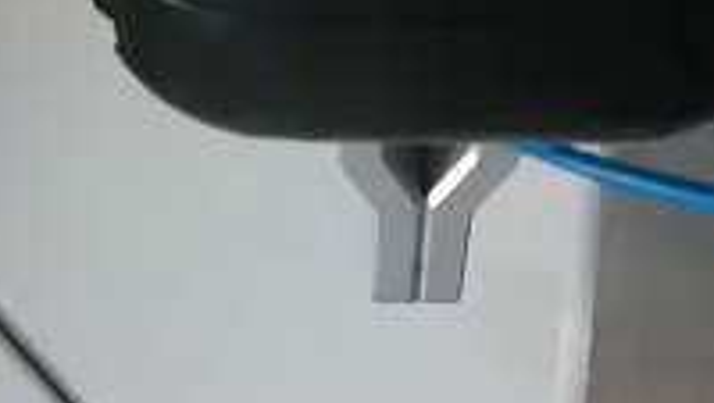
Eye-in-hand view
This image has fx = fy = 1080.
**How far away from the viewer does the point at (x=658, y=208) sit, in m? Round it.**
0.37

**Where along the depth axis is the point at (x=276, y=244), counting from the camera, in m? Round it.**
0.41

**depth of the point at (x=101, y=240)
I need it in m. Round it.**
0.44

**How far apart, point to point, are the point at (x=512, y=294) and the point at (x=101, y=240), in m? Round it.**
0.17

**farther from camera: the point at (x=512, y=294) or the point at (x=169, y=165)?**
point at (x=169, y=165)

